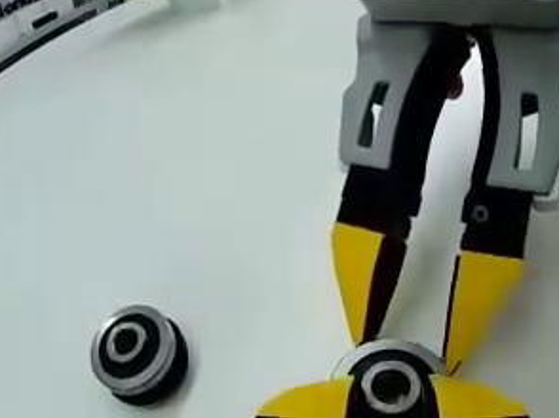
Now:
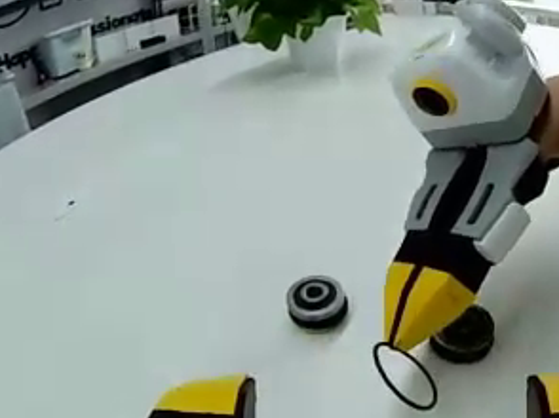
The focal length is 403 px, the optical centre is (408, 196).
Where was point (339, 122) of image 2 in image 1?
[208, 60]
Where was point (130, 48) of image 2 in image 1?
[23, 31]
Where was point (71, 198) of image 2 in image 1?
out of view
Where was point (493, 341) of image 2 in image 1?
hidden
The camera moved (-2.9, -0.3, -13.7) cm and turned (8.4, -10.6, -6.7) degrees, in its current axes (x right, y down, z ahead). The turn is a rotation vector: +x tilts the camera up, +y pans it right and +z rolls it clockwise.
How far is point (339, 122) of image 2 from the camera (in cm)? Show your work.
Match in image 1: (208, 60)
Lens distortion: too large to triangulate
Depth by eye ~ 60.1 cm
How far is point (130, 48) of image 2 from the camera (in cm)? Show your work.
Match in image 1: (23, 31)
Lens distortion: too large to triangulate
Depth by eye ~ 195.5 cm
